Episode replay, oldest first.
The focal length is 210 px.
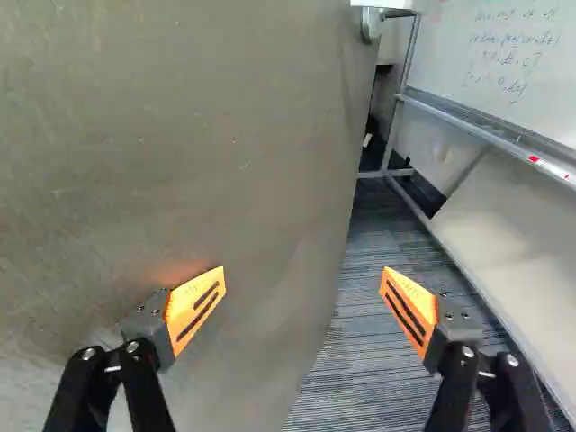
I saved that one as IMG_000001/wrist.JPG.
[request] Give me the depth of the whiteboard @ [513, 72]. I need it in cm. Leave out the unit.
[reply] 70.1
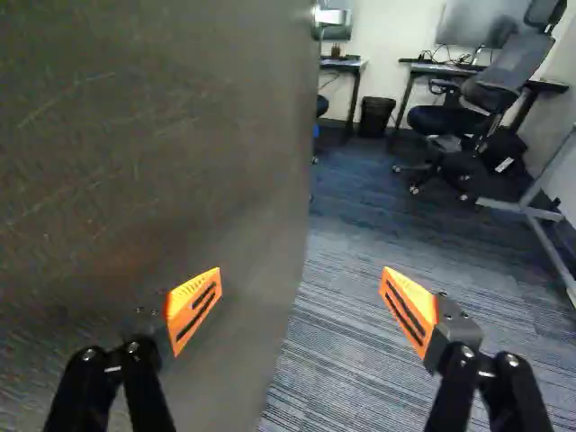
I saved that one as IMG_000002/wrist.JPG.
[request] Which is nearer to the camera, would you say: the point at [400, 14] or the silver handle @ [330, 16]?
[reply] silver handle @ [330, 16]
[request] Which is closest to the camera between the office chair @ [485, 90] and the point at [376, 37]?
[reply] office chair @ [485, 90]
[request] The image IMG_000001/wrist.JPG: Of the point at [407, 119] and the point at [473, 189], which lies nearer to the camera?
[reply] point at [473, 189]
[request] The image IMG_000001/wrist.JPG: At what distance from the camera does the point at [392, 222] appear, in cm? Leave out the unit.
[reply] 143.7
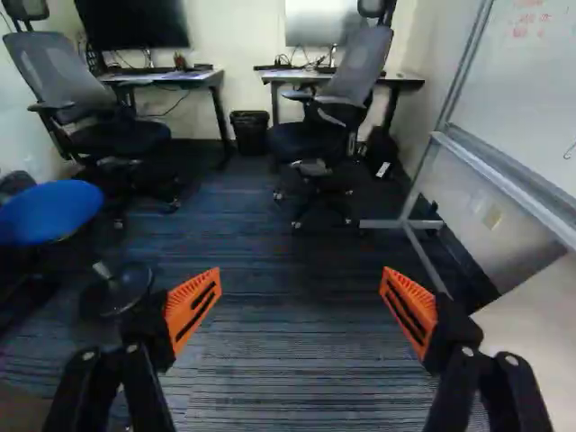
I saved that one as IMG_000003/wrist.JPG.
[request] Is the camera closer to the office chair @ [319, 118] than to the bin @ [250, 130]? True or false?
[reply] true
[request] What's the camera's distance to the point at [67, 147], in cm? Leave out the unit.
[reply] 115.1
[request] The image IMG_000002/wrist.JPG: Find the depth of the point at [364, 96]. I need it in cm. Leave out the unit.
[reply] 252.1
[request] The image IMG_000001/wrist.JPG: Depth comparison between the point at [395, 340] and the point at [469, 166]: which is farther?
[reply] point at [469, 166]
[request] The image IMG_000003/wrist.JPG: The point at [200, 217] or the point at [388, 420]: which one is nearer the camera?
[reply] point at [388, 420]
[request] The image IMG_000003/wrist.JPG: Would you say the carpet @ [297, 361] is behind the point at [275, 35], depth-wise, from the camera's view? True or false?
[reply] false
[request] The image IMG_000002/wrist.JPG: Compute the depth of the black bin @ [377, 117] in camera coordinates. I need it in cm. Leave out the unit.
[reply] 245.0
